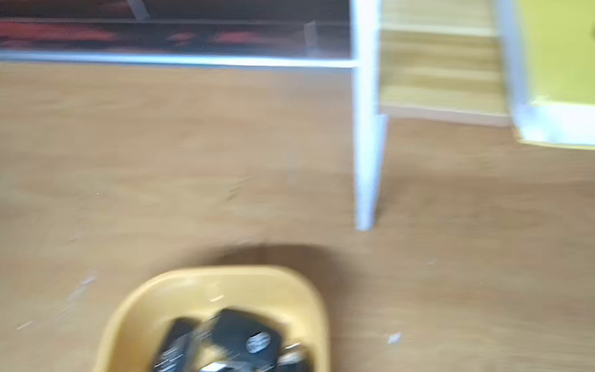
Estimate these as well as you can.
Query: how far between the spot at pixel (480,194) and the spot at pixel (83,264)
Answer in millimetres.
Result: About 409 mm, straight-line.
Query: How far from the camera would you say the spot at pixel (220,127) is, in millimetres?
Result: The depth is 547 mm.
Query: I want to know how far the spot at pixel (591,37) is from the spot at pixel (315,166). Answer in millimetres.
Result: Somewhere around 289 mm.
Query: Give me the range from the camera to the spot at pixel (269,4). Answer in millimetres.
Result: I'd say 552 mm.
Query: please estimate depth for the spot at pixel (480,194)
Answer in millimetres.
Result: 454 mm or so.
Query: Given the spot at pixel (83,264) and the spot at pixel (591,37), return the one closer to the camera.
Result: Looks like the spot at pixel (591,37).
Query: If I'm looking through this camera, how far away is the spot at pixel (50,172), in millimetres?
Result: About 536 mm from the camera.
Query: Can you tell how far the spot at pixel (315,166) is from the camera, in millimetres?
Result: The depth is 497 mm.
